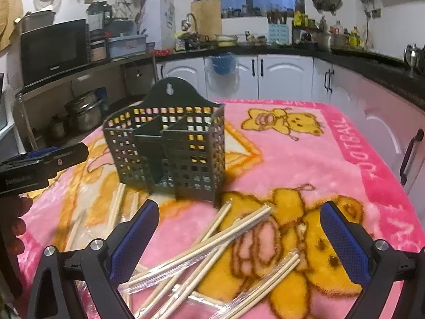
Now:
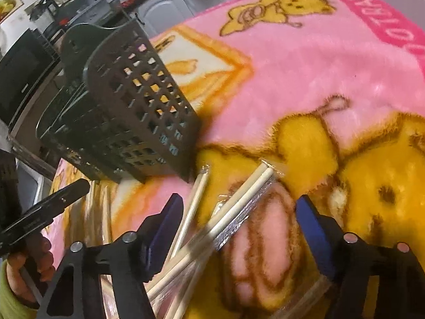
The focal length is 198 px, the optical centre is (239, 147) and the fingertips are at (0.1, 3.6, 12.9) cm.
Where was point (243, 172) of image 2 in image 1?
[252, 208]
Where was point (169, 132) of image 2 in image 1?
[217, 175]
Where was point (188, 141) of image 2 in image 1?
[220, 185]
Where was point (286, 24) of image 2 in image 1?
[288, 135]
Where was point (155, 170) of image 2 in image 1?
[190, 194]
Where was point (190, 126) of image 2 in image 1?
[222, 178]
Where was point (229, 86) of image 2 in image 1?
[246, 164]
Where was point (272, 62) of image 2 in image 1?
[276, 158]
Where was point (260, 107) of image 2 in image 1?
[265, 180]
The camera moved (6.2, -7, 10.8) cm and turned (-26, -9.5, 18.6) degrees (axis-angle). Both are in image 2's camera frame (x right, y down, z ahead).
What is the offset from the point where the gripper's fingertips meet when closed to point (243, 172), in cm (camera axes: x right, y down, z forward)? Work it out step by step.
In image 1: (252, 208)
Lens distortion: small
Without the rotation = (252, 208) rotated by (26, 9.5, -18.6) degrees = (289, 105)
Shift in y = 105 - 172 = -67 px
Pixels from centre = 105 - 147 = -42 px
Depth = (focal length * move down - pixels from centre * move ahead) / shift = (198 * (-7) - (-42) * 10.8) / (-67) = (-1386 - (-453.6)) / (-67) = -932.4 / (-67) = 13.9 cm
Right of the camera = (x - centre x) * depth / focal length = (243 - 239) * 13.9 / 198 = 0.3 cm
Down from the camera = (y - centre y) * depth / focal length = (172 - 147) * 13.9 / 198 = 1.8 cm
Offset = (right, down, depth) - fingertips = (0.3, 1.8, 13.9) - (0.1, 3.6, 12.9) = (0.2, -1.8, 1.0) cm
Between the fingers? no
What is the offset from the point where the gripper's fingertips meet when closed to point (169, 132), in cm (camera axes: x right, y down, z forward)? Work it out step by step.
In image 1: (217, 175)
Lens distortion: small
Without the rotation = (217, 175) rotated by (26, 9.5, -18.6) degrees = (245, 85)
Shift in x = 245 - 169 = 76 px
Pixels from centre = 245 - 239 = 6 px
Depth = (focal length * move right - pixels from centre * move ahead) / shift = (198 * 6.2 - 6 * 10.8) / 76 = (1227.6 - 64.8) / 76 = 1162.8 / 76 = 15.3 cm
Right of the camera: about -5.7 cm
Down from the camera: about -1.2 cm
Offset = (right, down, depth) - fingertips = (-5.7, -1.2, 15.3) - (0.1, 3.6, 12.9) = (-5.8, -4.8, 2.4) cm
Between the fingers? no
